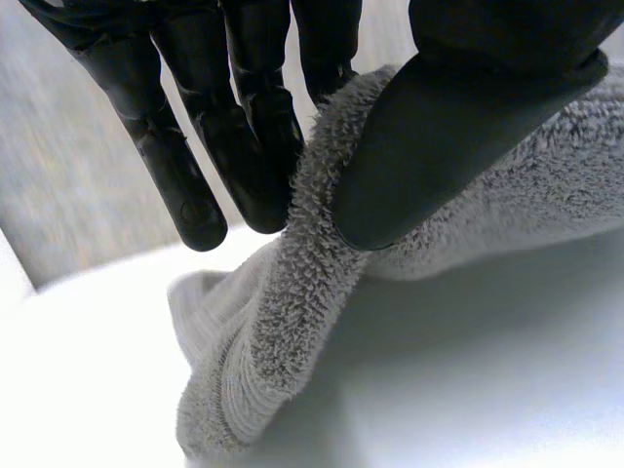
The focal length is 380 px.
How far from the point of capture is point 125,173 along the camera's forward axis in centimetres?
63.9

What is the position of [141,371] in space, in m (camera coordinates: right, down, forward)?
(-0.157, 0.124, 0.349)

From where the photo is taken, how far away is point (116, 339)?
41.9 centimetres

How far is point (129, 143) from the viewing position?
0.63m

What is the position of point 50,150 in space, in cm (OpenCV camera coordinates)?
(-41.8, -13.8, 60.4)

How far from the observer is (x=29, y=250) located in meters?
0.64

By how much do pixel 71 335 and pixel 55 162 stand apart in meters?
0.31

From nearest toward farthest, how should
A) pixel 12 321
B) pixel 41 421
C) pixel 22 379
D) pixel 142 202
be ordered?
pixel 41 421 < pixel 22 379 < pixel 12 321 < pixel 142 202

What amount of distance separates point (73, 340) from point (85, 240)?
27.0 cm

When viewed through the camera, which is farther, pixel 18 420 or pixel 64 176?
pixel 64 176

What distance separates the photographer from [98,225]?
2.147 feet

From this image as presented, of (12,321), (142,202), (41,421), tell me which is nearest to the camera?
(41,421)

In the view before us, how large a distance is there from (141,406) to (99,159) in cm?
46.6

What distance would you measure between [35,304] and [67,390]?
31.0 cm

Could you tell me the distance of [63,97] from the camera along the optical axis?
0.59 metres

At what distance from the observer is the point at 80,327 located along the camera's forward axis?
0.47 meters

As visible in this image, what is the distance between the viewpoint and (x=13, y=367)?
1.364 feet

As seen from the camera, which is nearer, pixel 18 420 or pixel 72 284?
pixel 18 420

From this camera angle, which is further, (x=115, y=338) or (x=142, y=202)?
(x=142, y=202)

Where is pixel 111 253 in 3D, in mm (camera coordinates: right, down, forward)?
(-356, 28, 673)

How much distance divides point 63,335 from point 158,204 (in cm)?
27.5

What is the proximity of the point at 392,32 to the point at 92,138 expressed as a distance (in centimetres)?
53.9

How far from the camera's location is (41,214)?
62.8cm
